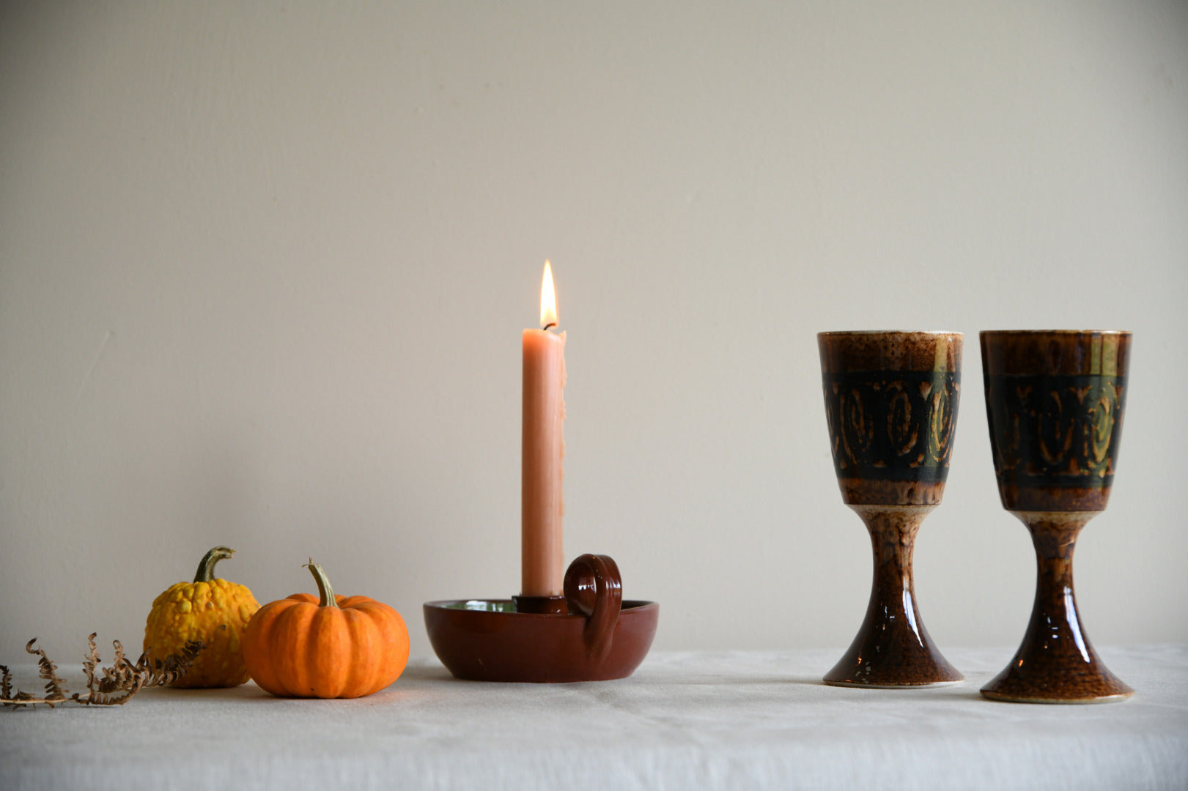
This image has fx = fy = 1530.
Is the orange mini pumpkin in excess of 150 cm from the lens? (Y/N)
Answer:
N.
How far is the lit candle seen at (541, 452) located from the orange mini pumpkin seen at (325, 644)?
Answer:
Around 15.3 cm.
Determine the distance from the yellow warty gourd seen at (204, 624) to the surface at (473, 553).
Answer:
20.5 cm
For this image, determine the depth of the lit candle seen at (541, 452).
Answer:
80.0 cm from the camera.
